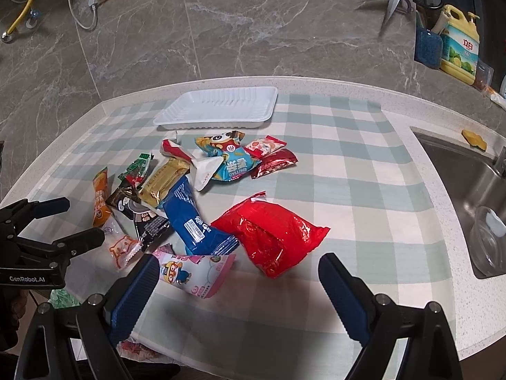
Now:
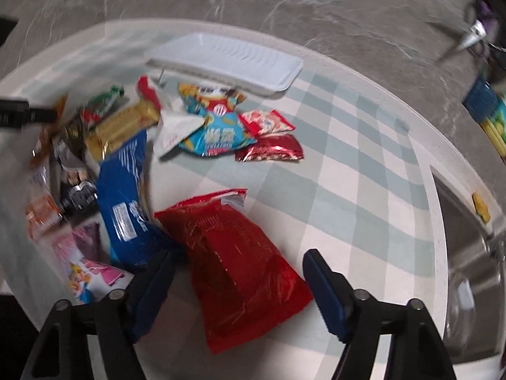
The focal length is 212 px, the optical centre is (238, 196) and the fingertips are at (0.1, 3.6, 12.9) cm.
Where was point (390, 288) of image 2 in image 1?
[394, 226]
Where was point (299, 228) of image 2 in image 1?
[309, 206]
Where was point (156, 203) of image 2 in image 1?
[209, 218]
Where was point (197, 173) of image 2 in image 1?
[229, 194]
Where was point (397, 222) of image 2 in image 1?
[386, 180]
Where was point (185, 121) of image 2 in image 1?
[211, 162]
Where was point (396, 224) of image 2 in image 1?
[386, 182]
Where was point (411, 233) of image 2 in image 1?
[401, 183]
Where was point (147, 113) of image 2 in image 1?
[178, 165]
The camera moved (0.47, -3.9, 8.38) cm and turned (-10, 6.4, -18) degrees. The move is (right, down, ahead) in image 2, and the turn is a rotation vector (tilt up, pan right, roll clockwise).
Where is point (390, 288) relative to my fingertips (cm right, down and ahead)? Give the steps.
Same point in image 1: (394, 226)
Lens distortion: too large to triangulate
Estimated depth: about 15.9 cm
Right of the camera: about 15.3 cm
Down from the camera: about 9.3 cm
From the fingertips = (right, down, depth) - fingertips = (15.3, 9.3, 15.9) - (0.1, 3.6, 12.9) = (15.2, 5.7, 3.0) cm
Between the fingers? no
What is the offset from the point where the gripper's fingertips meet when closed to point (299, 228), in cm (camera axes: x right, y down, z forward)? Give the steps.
Same point in image 1: (309, 206)
Lens distortion: small
Without the rotation = (309, 206) rotated by (10, -6.4, 18) degrees = (283, 187)
Disparity in y = 187 - 228 = -41 px
Pixels from centre = 187 - 196 = -9 px
Depth = (focal length * move down - pixels from centre * move ahead) / disparity = (212 * (-3.9) - (-9) * 8.38) / (-41) = (-826.8 - (-75.42)) / (-41) = -751.38 / (-41) = 18.3 cm
Right of the camera: about 5.4 cm
Down from the camera: about 2.9 cm
From the fingertips = (right, down, depth) - fingertips = (5.4, 2.9, 18.3) - (0.1, 3.6, 12.9) = (5.3, -0.7, 5.4) cm
Between the fingers? no
